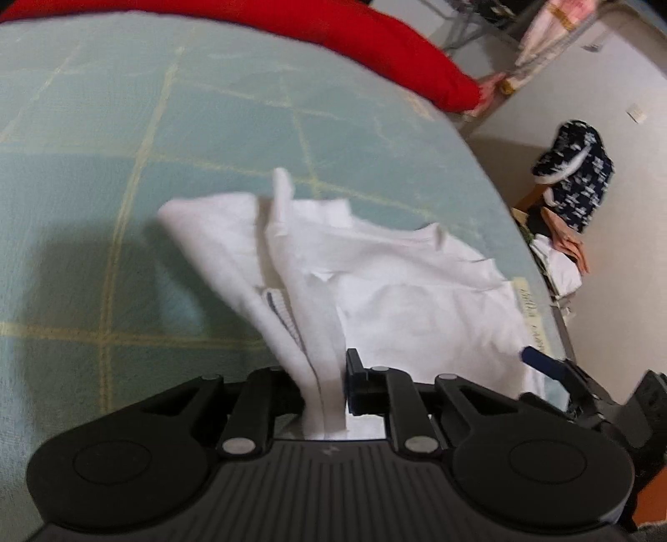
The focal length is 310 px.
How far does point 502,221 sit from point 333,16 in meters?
0.595

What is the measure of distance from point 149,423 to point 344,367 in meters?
0.077

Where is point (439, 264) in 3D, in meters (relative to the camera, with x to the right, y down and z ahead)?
(0.119, -0.021, 0.331)

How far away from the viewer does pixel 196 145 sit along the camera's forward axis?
0.243 m

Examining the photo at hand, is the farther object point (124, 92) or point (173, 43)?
point (173, 43)

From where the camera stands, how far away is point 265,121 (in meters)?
0.312

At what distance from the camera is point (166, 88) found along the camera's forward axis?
25.9cm

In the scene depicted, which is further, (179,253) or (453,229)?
(453,229)

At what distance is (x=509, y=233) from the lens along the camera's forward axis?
58.3 cm

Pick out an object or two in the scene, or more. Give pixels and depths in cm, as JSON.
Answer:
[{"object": "shirt", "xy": [417, 292], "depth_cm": 28.3}]

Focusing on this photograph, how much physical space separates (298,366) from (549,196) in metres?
1.380

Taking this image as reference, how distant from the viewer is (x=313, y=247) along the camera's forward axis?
0.816 ft

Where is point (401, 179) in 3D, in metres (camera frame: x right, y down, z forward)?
(0.096, -0.143, 0.409)

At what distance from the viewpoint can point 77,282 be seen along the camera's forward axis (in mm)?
141

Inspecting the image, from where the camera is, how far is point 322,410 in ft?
0.358

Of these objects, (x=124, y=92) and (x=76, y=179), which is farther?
(x=124, y=92)

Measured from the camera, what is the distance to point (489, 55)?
5.150 ft

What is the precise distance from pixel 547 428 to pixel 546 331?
535 mm
